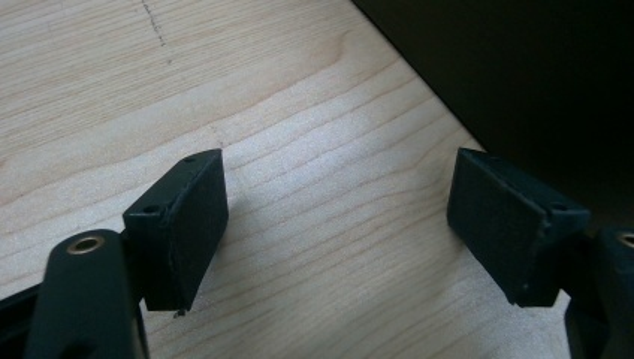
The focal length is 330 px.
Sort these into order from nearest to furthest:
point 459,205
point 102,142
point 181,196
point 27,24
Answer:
point 181,196, point 459,205, point 102,142, point 27,24

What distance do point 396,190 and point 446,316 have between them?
4.0 centimetres

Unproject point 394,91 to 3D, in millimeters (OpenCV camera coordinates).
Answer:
(29, -34, 124)

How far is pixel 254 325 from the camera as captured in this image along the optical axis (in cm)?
8.9

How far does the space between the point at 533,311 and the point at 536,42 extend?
7.3 cm

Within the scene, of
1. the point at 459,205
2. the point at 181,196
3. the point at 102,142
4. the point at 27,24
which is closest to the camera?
the point at 181,196

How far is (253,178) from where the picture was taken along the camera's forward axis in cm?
10.8

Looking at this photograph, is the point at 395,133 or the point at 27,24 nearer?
the point at 395,133

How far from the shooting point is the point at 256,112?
0.119 m

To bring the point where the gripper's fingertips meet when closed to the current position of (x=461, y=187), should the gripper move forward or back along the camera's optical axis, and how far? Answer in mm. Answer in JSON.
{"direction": "back", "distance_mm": 24}

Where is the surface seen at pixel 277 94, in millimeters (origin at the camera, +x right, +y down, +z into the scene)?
(-15, -32, 123)

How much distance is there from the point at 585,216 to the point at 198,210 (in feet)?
0.260

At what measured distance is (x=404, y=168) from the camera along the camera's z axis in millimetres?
110

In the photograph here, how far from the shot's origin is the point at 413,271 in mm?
96

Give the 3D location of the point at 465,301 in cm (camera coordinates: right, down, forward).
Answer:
(4.3, 3.5, 9.2)

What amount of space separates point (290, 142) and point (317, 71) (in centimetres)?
3.4

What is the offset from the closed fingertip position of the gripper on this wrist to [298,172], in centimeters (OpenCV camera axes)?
(-1.6, -0.4, -0.3)

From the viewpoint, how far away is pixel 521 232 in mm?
68

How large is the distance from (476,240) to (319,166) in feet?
0.172

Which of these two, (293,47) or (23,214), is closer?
(23,214)

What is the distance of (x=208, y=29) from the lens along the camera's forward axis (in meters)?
0.138

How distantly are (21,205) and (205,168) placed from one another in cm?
7.3

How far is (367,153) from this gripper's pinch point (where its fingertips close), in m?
0.013

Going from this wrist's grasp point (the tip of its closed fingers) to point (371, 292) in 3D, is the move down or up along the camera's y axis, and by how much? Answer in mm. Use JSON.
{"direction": "down", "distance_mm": 30}

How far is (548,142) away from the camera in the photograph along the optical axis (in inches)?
3.50

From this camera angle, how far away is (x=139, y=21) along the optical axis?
140mm
